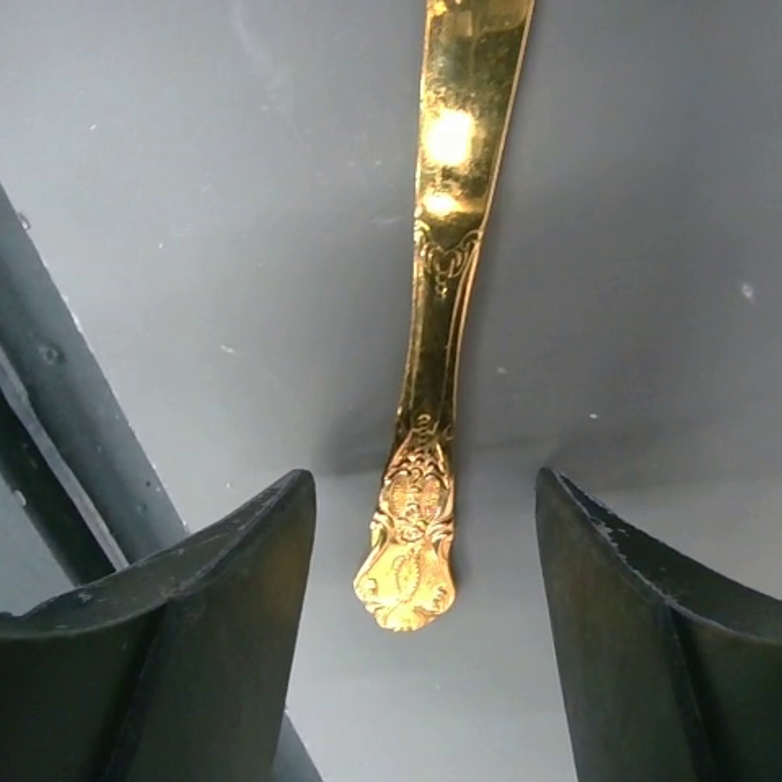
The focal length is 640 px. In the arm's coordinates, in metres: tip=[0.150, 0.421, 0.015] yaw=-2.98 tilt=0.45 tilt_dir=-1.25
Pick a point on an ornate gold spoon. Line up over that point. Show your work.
Ornate gold spoon: at (474, 36)
Where the gripper would land: (424, 478)
Gap right in the picture ≈ 0.008 m
Gap up in the picture ≈ 0.092 m
Picture right, in the arm's axes = (cos(yaw), sin(yaw)) = (cos(-2.98), sin(-2.98)) = (-0.987, -0.161)
Picture up, in the arm's axes = (-sin(yaw), cos(yaw)) = (0.161, -0.987)
Move = gap right × picture right + gap up × picture up = 0.008 × (-0.987, -0.161) + 0.092 × (0.161, -0.987) = (0.007, -0.092) m
Goal = tip + move = (0.150, 0.421) + (0.007, -0.092) = (0.157, 0.329) m
Distance to move = √(0.007² + (-0.092)²) = 0.092 m
Lined up to begin with (within 0.02 m)? 0.092 ≥ 0.02, so no
